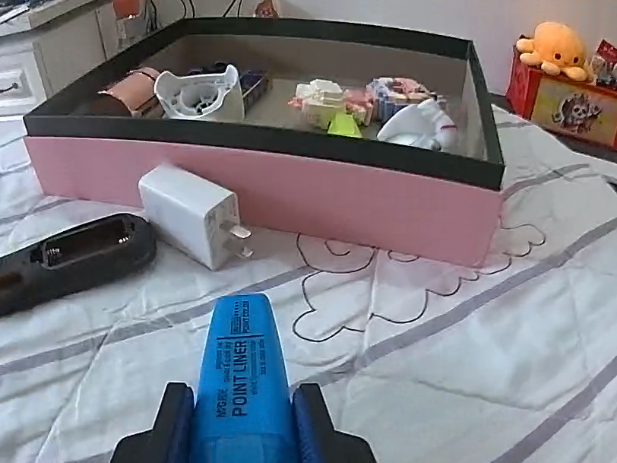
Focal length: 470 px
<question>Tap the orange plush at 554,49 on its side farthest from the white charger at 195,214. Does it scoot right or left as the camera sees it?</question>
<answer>Left</answer>
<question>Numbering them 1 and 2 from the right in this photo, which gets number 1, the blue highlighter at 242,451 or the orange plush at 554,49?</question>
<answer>The orange plush</answer>
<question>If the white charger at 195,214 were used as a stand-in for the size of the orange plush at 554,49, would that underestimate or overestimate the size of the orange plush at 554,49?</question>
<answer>Underestimate</answer>
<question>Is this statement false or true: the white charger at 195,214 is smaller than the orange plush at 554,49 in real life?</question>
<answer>True</answer>
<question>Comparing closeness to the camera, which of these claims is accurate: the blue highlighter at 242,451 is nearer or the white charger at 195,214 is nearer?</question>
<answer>The blue highlighter is nearer</answer>
